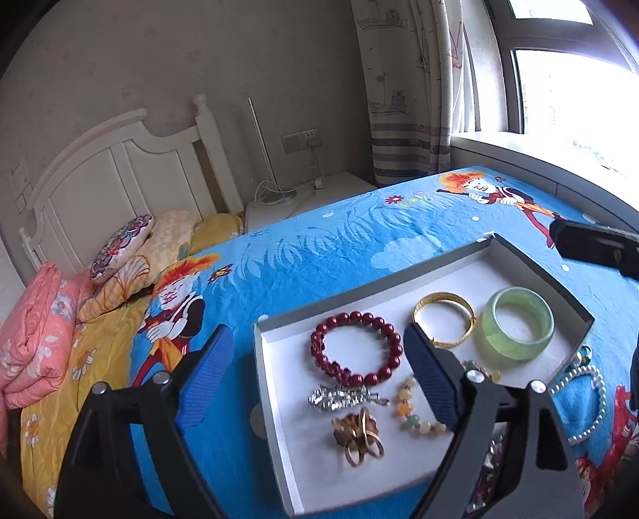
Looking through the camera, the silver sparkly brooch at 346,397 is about 16.2 cm away.
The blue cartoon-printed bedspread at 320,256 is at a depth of 34.2 cm.
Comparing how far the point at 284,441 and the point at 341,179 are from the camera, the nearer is the point at 284,441.
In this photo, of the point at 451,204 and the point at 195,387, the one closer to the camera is the point at 195,387.
